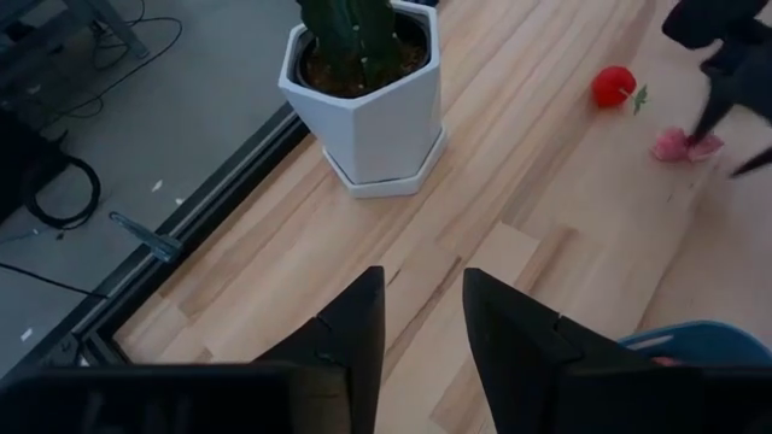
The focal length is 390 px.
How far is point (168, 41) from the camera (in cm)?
229.2
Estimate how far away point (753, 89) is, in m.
0.23
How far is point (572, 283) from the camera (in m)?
0.32
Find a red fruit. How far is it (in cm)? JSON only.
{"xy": [615, 80], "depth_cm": 38.6}
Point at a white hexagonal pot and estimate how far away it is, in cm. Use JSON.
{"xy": [379, 130], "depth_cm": 31.5}
